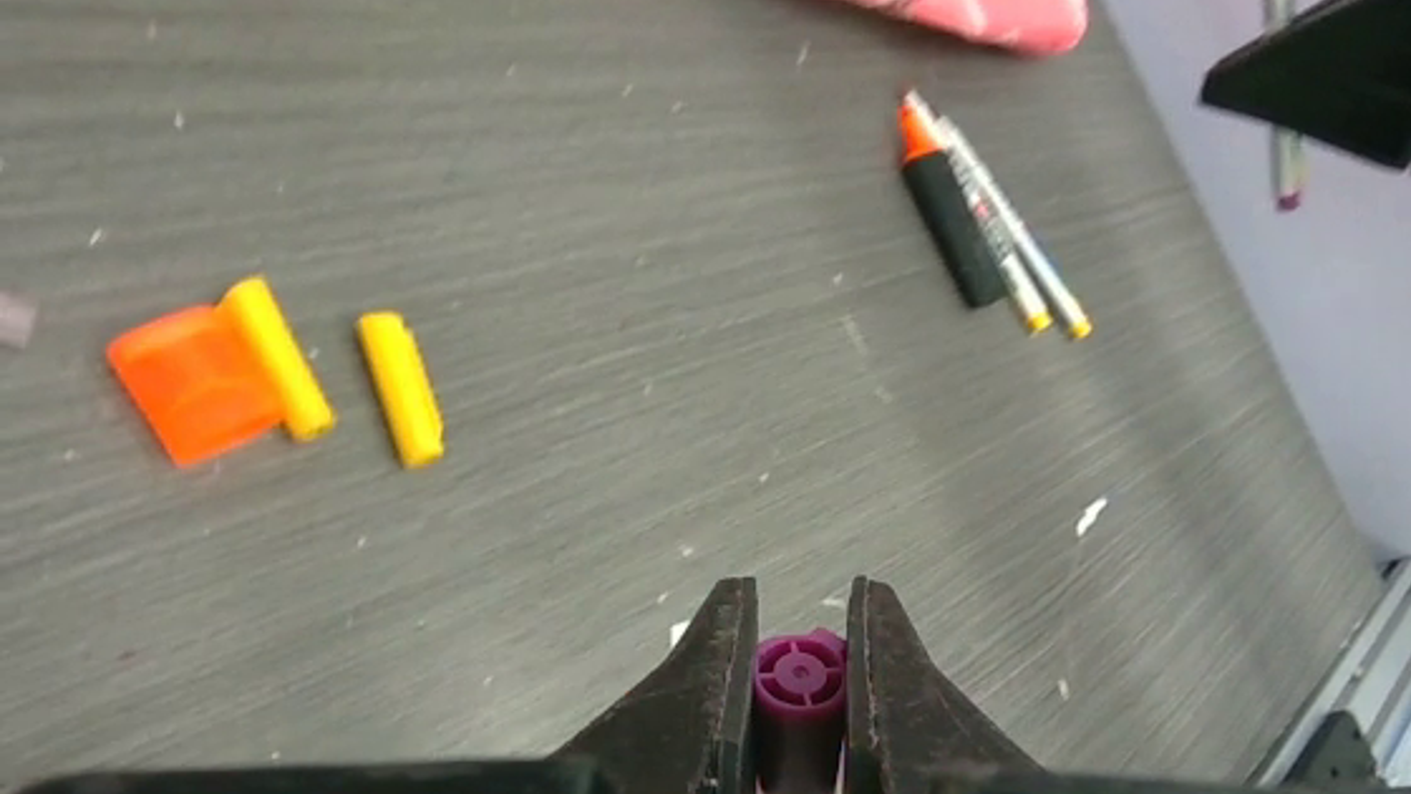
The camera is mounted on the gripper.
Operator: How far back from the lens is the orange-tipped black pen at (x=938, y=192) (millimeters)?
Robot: The distance from the camera to the orange-tipped black pen at (x=938, y=192) is 445 millimeters.
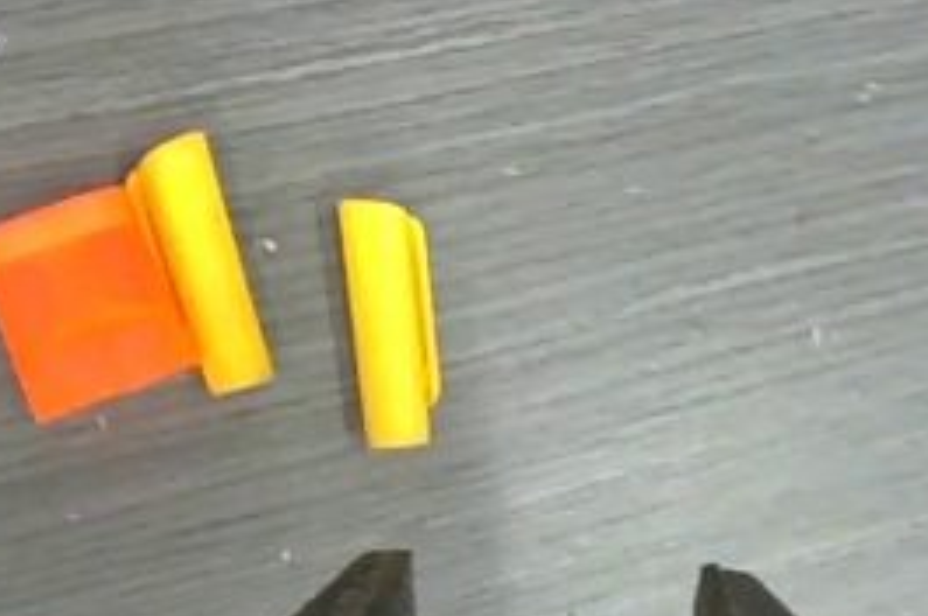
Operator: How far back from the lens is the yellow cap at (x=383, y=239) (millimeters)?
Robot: The distance from the camera to the yellow cap at (x=383, y=239) is 228 millimeters.
